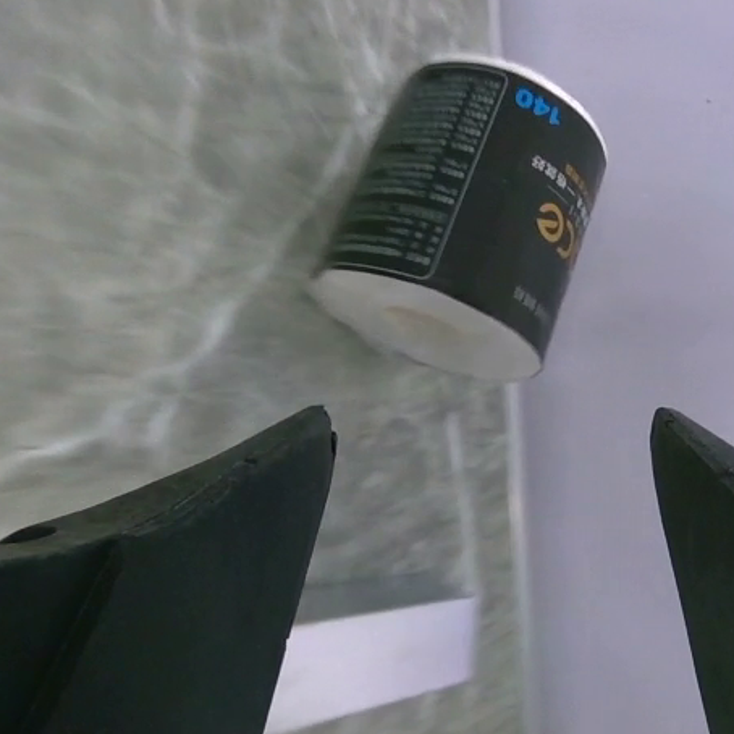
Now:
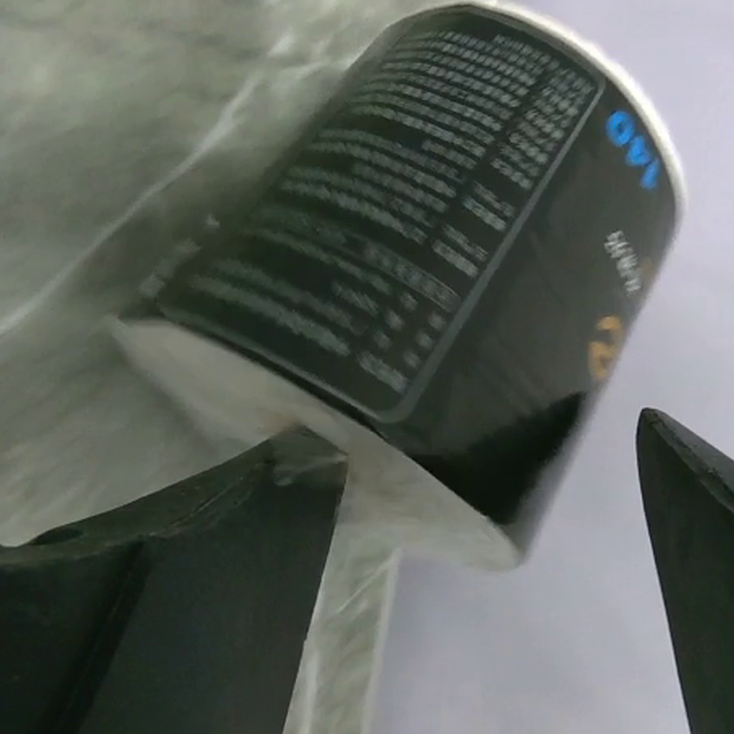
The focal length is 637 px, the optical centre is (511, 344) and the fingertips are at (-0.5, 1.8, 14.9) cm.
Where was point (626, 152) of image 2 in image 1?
[533, 109]
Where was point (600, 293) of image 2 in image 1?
[538, 191]
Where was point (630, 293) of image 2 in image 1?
[562, 188]
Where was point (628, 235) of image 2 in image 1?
[543, 155]
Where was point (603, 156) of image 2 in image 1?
[518, 116]
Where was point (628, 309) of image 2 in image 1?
[564, 198]
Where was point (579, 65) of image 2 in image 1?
[490, 73]
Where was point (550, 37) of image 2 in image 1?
[471, 65]
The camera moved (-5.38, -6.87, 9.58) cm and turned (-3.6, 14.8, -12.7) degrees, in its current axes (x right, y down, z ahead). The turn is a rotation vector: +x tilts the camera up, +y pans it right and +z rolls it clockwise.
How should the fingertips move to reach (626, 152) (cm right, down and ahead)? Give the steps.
In image 1: (533, 109)
Lens distortion: small
Without the rotation = (533, 109) rotated by (3.6, -14.8, 12.7) degrees = (424, 51)
Parallax in x = 424 - 626 = -202 px
Pixels from centre = 424 - 511 = -87 px
Depth = (focal length * move right - pixels from centre * move ahead) / parallax = (637 * (-5.38) - (-87) * 9.58) / (-202) = (-3427.06 - (-833.46)) / (-202) = -2593.6 / (-202) = 12.8 cm
Right of the camera = (x - centre x) * depth / focal length = (626 - 511) * 12.8 / 637 = 2.3 cm
Down from the camera = (y - centre y) * depth / focal length = (152 - 344) * 12.8 / 637 = -3.9 cm
From the fingertips = (right, down, depth) - fingertips = (2.3, -3.9, 12.8) - (-0.5, 1.8, 14.9) = (2.8, -5.7, -2.1) cm
Between the fingers? no
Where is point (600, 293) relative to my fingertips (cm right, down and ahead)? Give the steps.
In image 1: (538, 191)
Lens distortion: small
Without the rotation = (538, 191) rotated by (3.6, -14.8, 12.7) degrees = (411, 137)
Parallax in x = 411 - 600 = -189 px
Pixels from centre = 411 - 511 = -100 px
Depth = (focal length * move right - pixels from centre * move ahead) / parallax = (637 * (-5.38) - (-100) * 9.58) / (-189) = (-3427.06 - (-958)) / (-189) = -2469.06 / (-189) = 13.1 cm
Right of the camera = (x - centre x) * depth / focal length = (600 - 511) * 13.1 / 637 = 1.8 cm
Down from the camera = (y - centre y) * depth / focal length = (293 - 344) * 13.1 / 637 = -1.0 cm
From the fingertips = (right, down, depth) - fingertips = (1.8, -1.0, 13.1) - (-0.5, 1.8, 14.9) = (2.3, -2.8, -1.8) cm
Between the fingers? no
